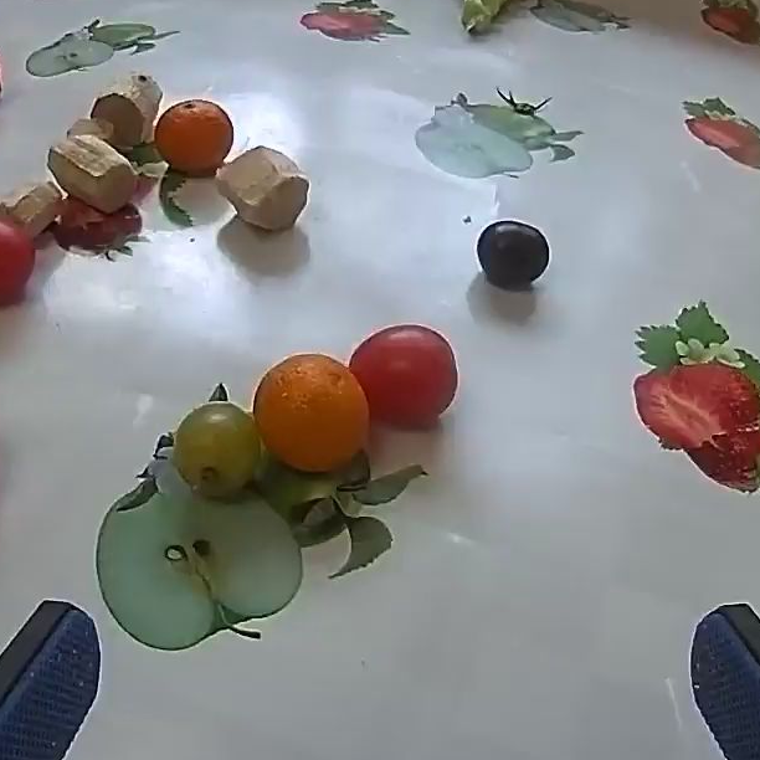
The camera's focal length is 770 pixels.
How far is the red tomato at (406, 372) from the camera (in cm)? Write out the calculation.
Physical size: about 3.3 cm
Endpoints: (386, 328), (431, 424)
Apparent size = sqrt((431 - 386)^2 + (424 - 328)^2) = 106 px
Depth = focal length * physical size / apparent size = 770 * 3.3 / 106 = 24.0 cm
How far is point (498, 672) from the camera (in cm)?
19.5
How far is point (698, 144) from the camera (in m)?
0.416
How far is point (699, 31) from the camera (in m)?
0.575
